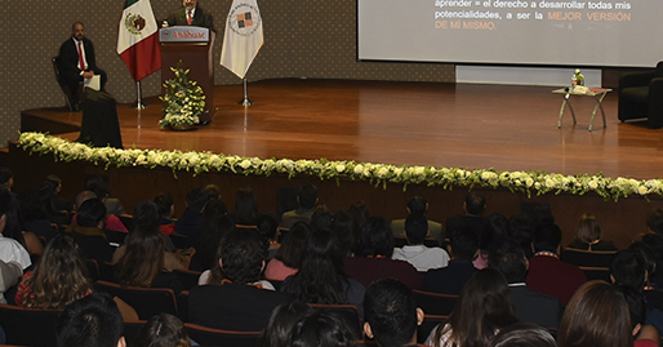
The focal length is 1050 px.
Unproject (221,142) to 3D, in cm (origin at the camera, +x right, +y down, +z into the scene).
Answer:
(-100, -28, 964)

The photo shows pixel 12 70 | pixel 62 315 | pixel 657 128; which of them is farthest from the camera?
pixel 12 70

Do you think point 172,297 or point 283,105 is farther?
point 283,105

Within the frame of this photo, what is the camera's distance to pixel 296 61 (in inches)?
611

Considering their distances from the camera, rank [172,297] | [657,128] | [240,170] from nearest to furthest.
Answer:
[172,297] → [240,170] → [657,128]

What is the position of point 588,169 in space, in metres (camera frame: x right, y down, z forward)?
(2.04, -0.03, 8.18)

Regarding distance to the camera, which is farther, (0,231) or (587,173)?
(587,173)

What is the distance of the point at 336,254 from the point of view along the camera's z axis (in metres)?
4.47

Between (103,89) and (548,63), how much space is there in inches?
218

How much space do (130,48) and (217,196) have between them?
4643mm

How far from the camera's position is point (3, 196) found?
18.1ft

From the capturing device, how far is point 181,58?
10800 millimetres

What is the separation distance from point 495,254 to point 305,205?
2577 mm

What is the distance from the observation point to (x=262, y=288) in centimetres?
432

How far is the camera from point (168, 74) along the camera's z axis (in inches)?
447

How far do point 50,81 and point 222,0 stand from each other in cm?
298

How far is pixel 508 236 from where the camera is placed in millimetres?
5596

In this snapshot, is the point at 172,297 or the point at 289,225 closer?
the point at 172,297

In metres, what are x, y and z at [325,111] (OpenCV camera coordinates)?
(-0.06, -0.70, 11.81)

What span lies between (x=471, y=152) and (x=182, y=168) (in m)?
2.44

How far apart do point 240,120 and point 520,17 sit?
421 centimetres

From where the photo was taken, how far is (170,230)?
6447mm

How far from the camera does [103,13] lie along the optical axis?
43.0 ft
